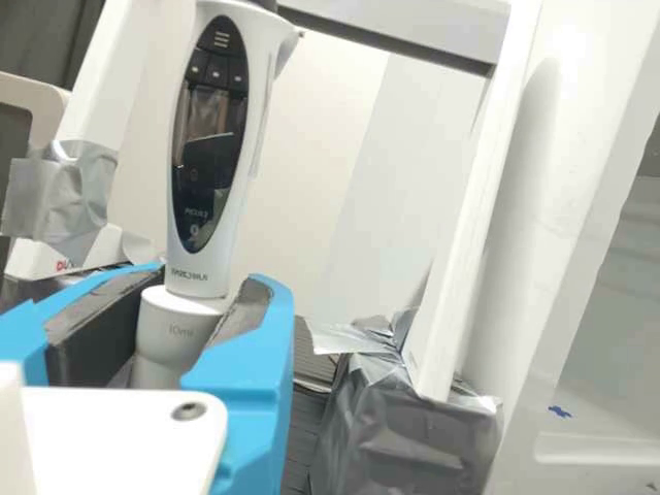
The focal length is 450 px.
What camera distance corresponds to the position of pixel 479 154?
0.301 meters

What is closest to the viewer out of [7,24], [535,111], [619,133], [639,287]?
[619,133]

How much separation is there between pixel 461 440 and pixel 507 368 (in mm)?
60

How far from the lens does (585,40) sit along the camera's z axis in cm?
32.2

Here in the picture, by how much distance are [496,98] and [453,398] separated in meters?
0.204

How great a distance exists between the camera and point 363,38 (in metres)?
0.325

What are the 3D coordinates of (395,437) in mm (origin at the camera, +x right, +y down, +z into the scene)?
(40, 123, 292)

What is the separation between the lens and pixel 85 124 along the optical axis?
0.301m

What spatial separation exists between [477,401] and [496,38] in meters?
0.250

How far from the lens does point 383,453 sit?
29.2cm

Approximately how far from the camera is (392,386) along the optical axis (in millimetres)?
288

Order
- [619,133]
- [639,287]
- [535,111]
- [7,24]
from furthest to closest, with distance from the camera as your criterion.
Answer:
1. [7,24]
2. [639,287]
3. [535,111]
4. [619,133]

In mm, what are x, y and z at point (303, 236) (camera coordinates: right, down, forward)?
(-68, -24, 1004)

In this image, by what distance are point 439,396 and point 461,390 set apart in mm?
28

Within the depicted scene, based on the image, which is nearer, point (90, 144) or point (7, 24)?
point (90, 144)

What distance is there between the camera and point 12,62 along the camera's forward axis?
36.50 inches

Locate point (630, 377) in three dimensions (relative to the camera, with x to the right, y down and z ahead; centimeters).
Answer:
(34.0, 15.0, 52.2)

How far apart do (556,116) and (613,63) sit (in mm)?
45

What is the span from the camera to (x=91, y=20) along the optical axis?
1050 millimetres

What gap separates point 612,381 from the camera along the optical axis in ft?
1.770

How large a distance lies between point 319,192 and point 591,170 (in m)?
0.721

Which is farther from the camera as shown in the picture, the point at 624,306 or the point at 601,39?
the point at 624,306

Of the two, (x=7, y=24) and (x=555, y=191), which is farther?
(x=7, y=24)
